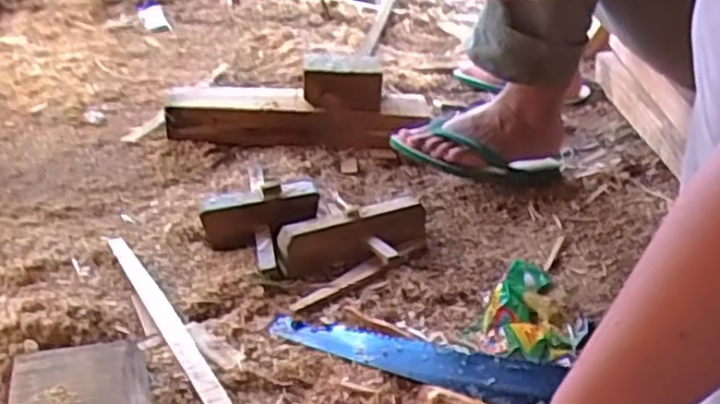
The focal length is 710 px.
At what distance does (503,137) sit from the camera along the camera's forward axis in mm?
1016

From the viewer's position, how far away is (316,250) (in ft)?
2.801

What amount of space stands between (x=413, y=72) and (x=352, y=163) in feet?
1.266

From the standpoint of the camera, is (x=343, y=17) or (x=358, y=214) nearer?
(x=358, y=214)

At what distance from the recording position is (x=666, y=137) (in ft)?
3.458

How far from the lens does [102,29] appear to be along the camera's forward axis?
61.08 inches

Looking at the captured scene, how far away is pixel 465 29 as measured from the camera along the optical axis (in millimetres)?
1668

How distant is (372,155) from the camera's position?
1.078 meters

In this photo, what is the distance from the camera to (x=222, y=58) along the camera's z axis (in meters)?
1.440

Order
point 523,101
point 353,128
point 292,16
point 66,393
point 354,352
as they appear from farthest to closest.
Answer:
point 292,16, point 353,128, point 523,101, point 354,352, point 66,393

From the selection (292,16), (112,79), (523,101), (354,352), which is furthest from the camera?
(292,16)

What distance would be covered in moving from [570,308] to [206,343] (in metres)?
0.400

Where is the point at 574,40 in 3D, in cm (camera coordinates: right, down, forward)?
(28.0, -21.2, 93.3)

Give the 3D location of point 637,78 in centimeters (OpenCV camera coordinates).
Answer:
(45.0, -20.0, 115.9)

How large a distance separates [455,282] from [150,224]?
39.5 centimetres

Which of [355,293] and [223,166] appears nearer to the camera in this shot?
[355,293]

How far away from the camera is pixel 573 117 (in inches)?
48.75

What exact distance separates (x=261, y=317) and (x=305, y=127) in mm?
416

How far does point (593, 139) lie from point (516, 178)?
0.217 meters

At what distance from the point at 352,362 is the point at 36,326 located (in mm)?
324

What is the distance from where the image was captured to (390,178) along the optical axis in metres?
1.046

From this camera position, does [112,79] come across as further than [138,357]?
Yes

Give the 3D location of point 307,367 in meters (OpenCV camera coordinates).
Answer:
(-0.053, 0.168, 0.726)
